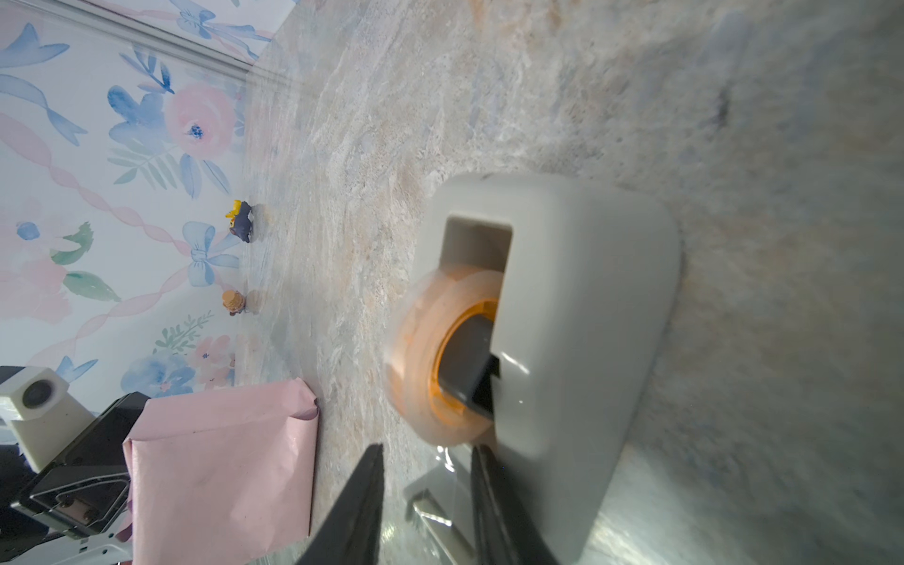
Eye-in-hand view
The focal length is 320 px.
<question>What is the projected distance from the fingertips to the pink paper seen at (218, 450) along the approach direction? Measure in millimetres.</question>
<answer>Around 111 millimetres.</answer>
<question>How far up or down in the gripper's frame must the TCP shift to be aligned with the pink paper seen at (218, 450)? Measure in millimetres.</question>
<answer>Down: 140 millimetres.</answer>
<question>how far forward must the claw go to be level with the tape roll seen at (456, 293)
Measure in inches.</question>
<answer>Around 0.3 inches.</answer>
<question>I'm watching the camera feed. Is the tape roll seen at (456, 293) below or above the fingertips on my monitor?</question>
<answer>Above.</answer>
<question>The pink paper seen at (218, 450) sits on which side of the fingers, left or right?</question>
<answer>Left.</answer>
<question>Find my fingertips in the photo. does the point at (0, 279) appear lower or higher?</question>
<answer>Higher.</answer>
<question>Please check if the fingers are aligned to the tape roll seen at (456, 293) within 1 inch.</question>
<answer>No.</answer>
